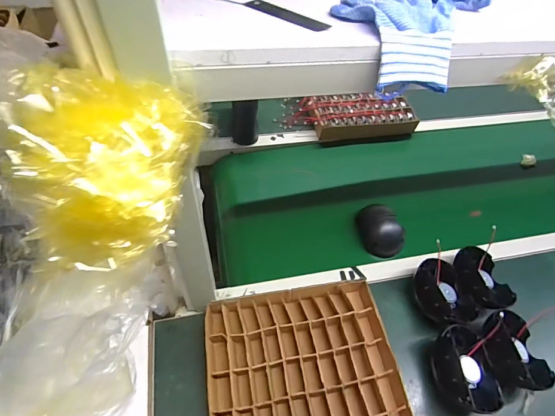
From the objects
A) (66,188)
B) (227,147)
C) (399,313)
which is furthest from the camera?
(227,147)

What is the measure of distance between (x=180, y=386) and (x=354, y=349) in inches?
12.03

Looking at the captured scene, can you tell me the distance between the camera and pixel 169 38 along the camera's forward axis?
1.058 ft

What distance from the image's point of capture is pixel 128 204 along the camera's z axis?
195mm

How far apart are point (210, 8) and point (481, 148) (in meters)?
0.961

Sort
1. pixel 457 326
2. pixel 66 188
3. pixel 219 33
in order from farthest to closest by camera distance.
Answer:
1. pixel 457 326
2. pixel 219 33
3. pixel 66 188

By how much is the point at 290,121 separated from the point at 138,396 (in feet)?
2.516

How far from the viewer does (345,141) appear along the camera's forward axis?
3.328 ft

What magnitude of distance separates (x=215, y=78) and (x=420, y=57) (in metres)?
0.216

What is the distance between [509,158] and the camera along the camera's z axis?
1.027m

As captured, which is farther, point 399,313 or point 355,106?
point 355,106

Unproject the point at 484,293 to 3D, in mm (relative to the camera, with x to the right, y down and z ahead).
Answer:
(402, 164, 673)

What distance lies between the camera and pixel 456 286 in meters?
0.700

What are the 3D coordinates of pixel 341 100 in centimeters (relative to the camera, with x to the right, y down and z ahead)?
(19.7, -32.8, 104.8)

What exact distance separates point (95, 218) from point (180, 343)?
20.85 inches

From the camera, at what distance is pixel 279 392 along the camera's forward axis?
60.2 centimetres

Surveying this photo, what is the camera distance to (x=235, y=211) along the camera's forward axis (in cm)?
87.4

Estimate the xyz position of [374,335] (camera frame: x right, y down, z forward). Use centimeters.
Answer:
(18.2, 23.7, 66.0)

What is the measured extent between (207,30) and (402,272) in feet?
1.963

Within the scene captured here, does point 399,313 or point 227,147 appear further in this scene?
point 227,147

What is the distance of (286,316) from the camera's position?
2.167 ft

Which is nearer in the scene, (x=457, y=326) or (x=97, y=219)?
(x=97, y=219)

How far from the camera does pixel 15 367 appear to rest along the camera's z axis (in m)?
0.480
